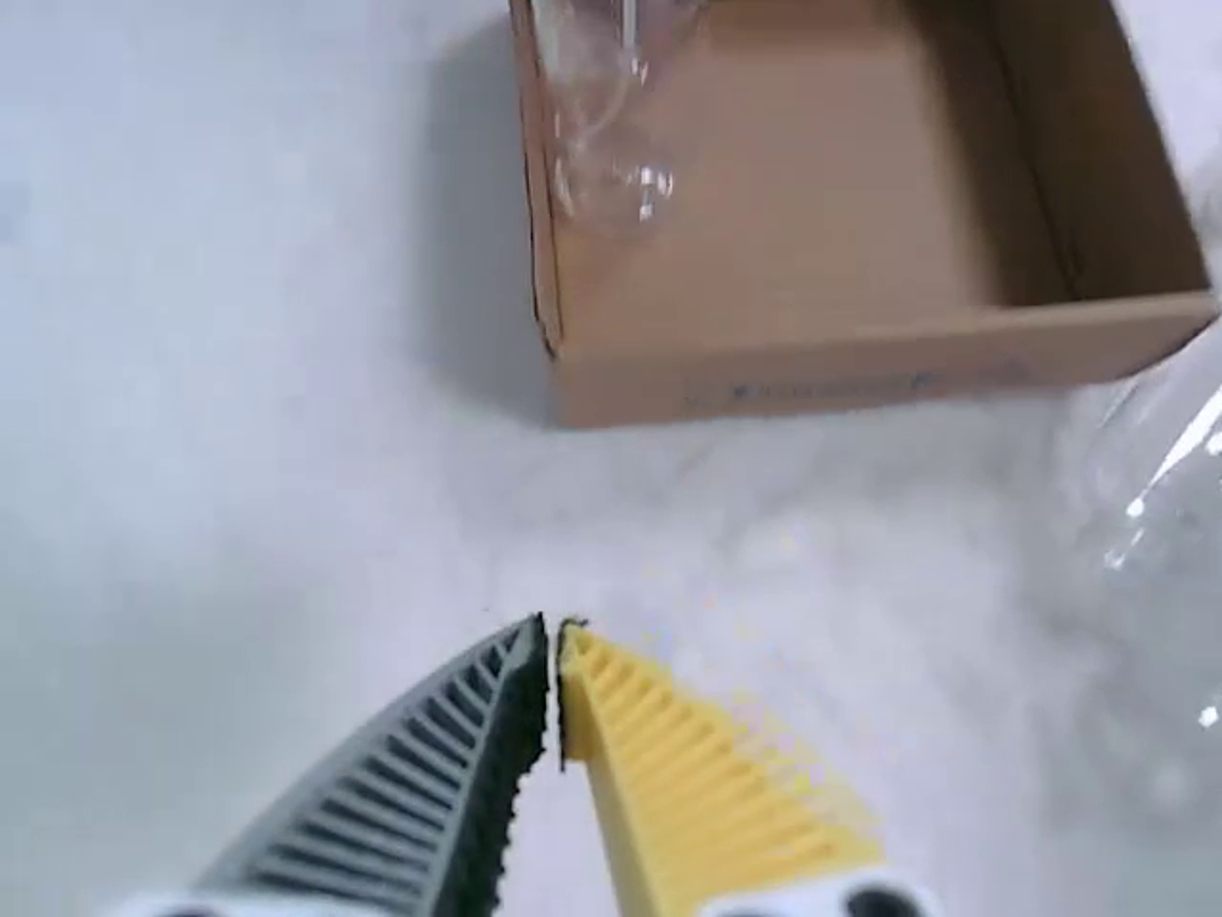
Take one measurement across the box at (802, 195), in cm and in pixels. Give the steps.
True span ≈ 18.6 cm
Opposite edges: (529, 216), (1173, 167)
Span in pixels = √((1173 - 529)² + (216 - 167)²) = 646 px
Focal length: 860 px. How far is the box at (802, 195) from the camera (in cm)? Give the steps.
Distance from the camera = focal length × true span / span in pixels = 860 × 18.6 / 646 = 24.8 cm
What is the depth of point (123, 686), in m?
0.268
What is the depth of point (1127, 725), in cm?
25.0
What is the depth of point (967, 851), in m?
0.245
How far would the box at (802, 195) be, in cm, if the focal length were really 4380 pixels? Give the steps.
Distance from the camera = focal length × true span / span in pixels = 4380 × 18.6 / 646 = 126.1 cm
